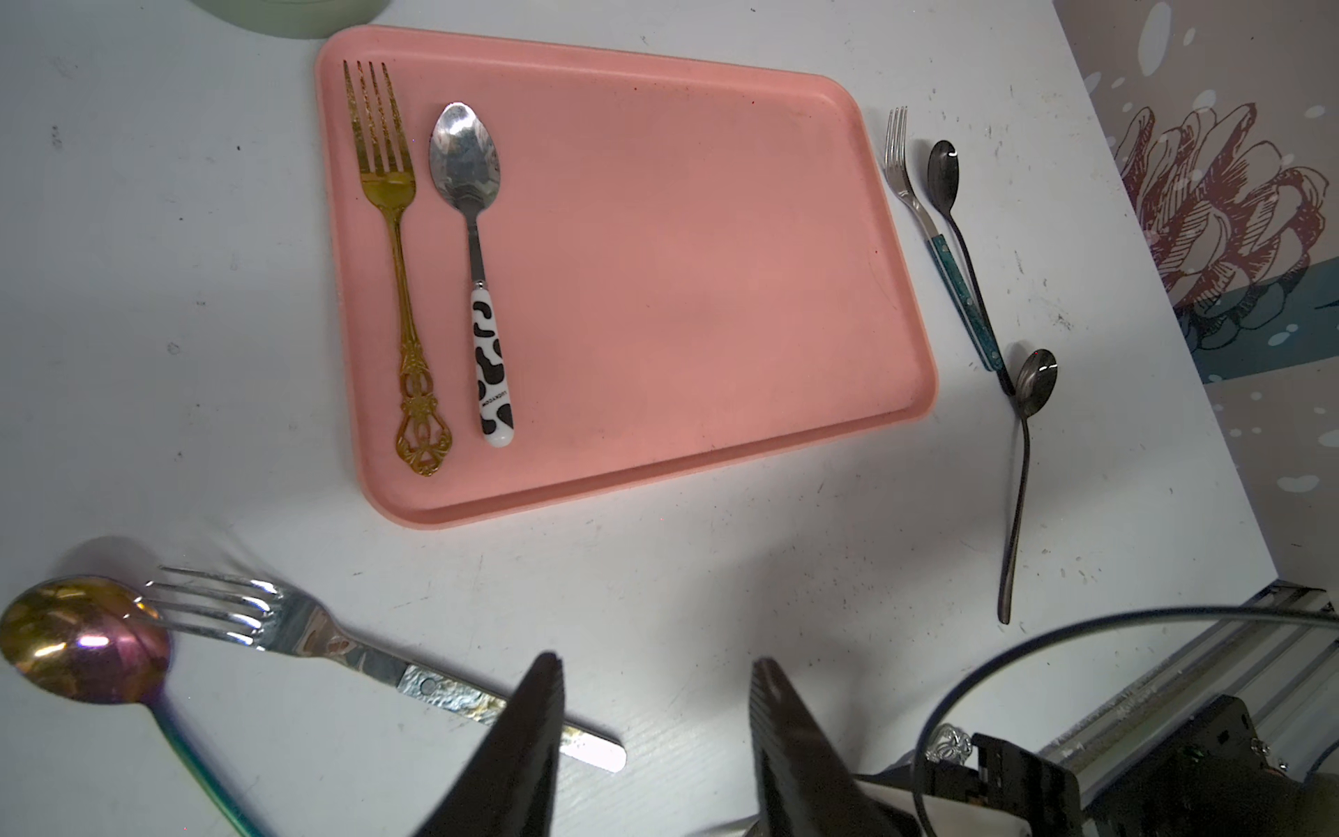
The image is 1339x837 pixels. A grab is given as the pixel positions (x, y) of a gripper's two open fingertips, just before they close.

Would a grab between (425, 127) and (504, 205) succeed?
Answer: No

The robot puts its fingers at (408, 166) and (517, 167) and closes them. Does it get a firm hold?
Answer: Yes

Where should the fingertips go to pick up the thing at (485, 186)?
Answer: [[408, 163], [514, 160]]

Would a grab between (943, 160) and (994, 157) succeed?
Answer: No

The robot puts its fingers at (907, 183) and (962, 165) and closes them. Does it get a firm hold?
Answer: Yes

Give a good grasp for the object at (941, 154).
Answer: [[909, 180], [964, 176]]

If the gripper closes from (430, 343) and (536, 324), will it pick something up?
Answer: Yes

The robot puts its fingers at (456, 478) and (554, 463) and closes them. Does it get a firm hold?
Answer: No

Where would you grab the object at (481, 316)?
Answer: [[453, 350], [520, 346]]

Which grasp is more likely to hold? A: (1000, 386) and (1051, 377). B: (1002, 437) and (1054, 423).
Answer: A

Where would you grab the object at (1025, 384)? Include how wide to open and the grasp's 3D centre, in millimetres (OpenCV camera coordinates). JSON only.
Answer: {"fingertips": [[999, 385], [1057, 392]], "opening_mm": 71, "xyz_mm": [310, -16, 395]}

